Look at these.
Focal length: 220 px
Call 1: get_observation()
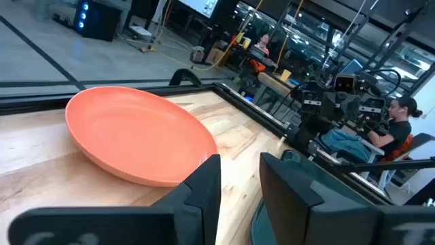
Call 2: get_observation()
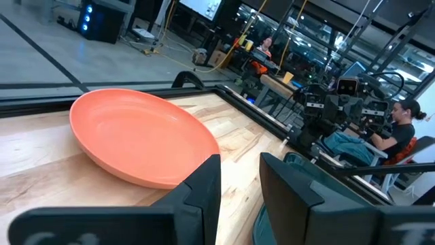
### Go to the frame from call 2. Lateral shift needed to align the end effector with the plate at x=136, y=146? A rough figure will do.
Left by 148 mm.

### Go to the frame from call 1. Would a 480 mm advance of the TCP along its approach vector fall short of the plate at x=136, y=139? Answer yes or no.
No.

